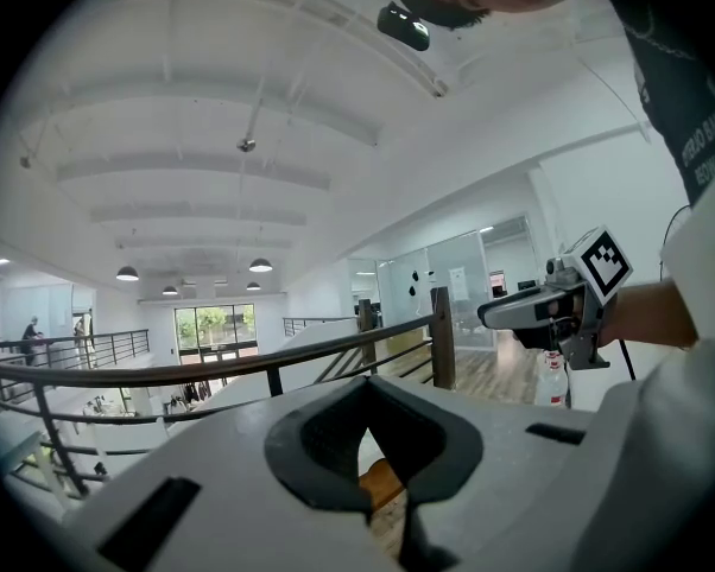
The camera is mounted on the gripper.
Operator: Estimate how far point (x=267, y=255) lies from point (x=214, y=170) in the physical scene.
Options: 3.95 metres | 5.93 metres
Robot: 3.95 metres
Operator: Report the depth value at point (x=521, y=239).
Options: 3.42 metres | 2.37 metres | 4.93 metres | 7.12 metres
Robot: 4.93 metres
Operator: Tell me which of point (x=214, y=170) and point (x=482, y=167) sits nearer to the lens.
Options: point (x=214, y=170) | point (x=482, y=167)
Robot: point (x=482, y=167)
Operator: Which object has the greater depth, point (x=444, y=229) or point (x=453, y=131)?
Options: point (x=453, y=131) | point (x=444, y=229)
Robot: point (x=444, y=229)
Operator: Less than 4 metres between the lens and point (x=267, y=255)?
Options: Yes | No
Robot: No
